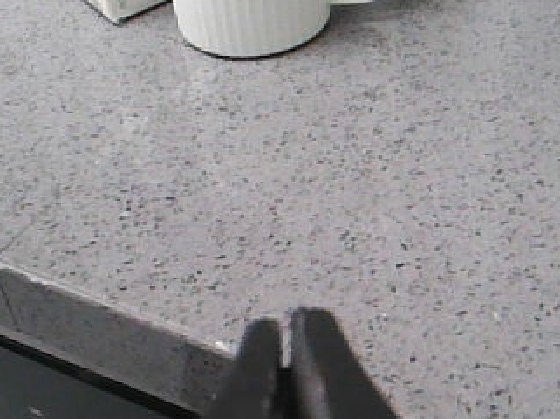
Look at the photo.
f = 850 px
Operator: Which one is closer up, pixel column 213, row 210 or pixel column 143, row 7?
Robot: pixel column 213, row 210
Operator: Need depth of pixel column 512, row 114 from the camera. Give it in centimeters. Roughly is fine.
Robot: 33 cm
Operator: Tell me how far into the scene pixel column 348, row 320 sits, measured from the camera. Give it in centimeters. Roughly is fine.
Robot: 26 cm
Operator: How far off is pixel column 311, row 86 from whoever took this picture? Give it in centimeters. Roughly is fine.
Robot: 36 cm
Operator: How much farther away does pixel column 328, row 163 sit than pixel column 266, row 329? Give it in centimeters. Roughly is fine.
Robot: 21 cm
